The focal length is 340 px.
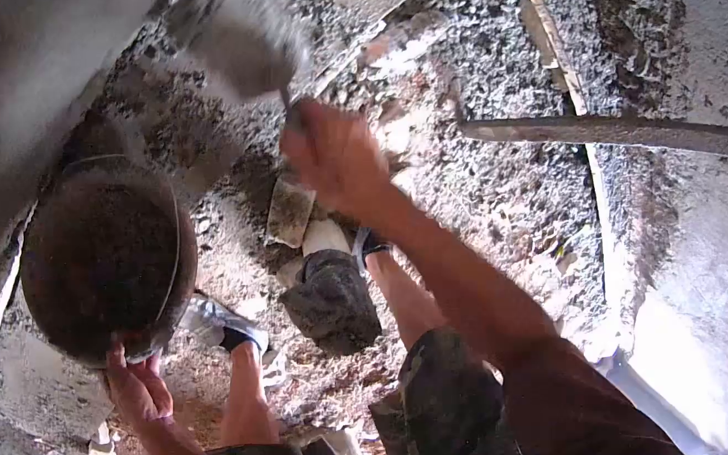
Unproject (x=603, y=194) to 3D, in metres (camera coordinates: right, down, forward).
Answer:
(0.788, -0.093, 0.909)

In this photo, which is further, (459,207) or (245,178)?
(459,207)

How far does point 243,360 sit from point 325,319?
0.276 m

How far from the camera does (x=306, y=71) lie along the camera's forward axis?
437mm

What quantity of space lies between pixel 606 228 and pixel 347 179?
4.010 feet

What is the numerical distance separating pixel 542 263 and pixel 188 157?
110.8 centimetres

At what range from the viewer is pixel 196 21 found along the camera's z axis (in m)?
0.241

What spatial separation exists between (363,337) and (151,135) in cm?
43.5

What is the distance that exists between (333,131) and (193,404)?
0.935 meters

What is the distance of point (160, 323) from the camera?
1.061 ft

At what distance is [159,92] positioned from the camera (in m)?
0.390

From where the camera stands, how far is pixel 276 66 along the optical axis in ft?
0.997

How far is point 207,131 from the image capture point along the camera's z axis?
1.461ft

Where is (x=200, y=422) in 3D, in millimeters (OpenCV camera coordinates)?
(-493, 626, 852)

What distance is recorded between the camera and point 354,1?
15.91 inches

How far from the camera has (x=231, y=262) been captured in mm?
677

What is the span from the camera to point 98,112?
36.5 cm

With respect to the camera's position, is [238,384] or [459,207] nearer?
[238,384]

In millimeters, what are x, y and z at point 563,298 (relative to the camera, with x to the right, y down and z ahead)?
(896, 321, 1309)

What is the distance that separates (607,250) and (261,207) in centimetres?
140.0
